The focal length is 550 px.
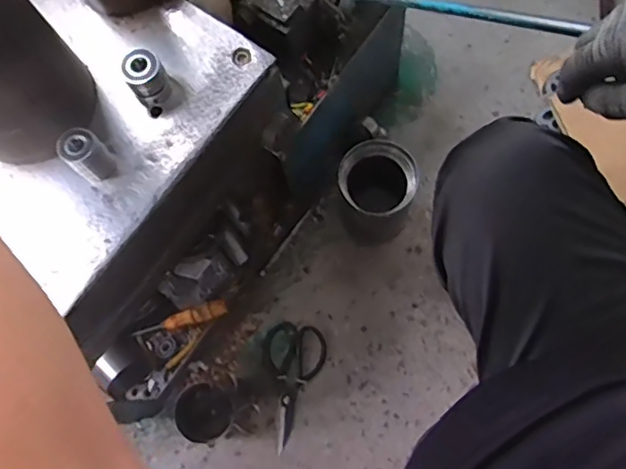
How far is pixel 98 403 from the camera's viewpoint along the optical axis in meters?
0.266

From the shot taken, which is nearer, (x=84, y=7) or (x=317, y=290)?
(x=84, y=7)

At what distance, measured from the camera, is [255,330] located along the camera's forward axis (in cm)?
95.8

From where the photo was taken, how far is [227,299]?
951mm

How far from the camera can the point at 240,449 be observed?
90.9cm

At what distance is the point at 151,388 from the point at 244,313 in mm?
190

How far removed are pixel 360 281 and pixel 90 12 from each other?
584 mm

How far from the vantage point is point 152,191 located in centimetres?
55.2

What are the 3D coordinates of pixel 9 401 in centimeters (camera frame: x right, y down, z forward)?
(-11.3, 6.2, 21.5)

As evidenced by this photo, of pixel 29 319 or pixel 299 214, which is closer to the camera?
pixel 29 319

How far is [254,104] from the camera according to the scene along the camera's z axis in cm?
61.7

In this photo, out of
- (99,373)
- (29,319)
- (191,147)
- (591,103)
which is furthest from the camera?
(99,373)

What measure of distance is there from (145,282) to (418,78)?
27.48 inches

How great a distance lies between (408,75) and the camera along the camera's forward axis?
1.085 m

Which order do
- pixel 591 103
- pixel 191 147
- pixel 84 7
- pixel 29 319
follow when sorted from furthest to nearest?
pixel 84 7 → pixel 191 147 → pixel 591 103 → pixel 29 319

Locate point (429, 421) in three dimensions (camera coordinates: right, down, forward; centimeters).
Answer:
(19.2, 30.8, 90.2)

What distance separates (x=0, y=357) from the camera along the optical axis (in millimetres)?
222

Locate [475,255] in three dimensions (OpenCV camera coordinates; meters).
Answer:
(0.153, 0.020, 0.514)

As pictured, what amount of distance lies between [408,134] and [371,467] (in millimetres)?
593

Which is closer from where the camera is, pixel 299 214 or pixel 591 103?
pixel 591 103

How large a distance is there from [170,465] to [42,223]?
51.9 centimetres

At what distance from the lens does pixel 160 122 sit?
57.8cm

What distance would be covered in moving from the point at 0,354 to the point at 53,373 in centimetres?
2.6
